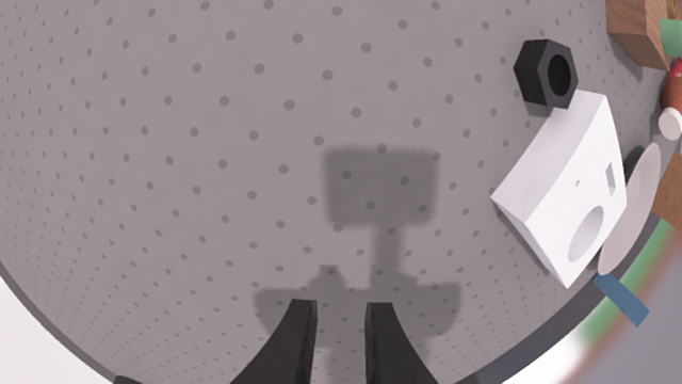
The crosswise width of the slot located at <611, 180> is 0.3 inches.
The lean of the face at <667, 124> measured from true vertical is 0°.
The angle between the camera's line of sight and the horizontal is 66°.
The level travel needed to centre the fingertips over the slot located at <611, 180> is 6.9 inches.
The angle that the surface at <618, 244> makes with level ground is 27°.
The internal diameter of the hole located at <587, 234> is 1.7 inches.
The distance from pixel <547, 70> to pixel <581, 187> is 2.5 inches.
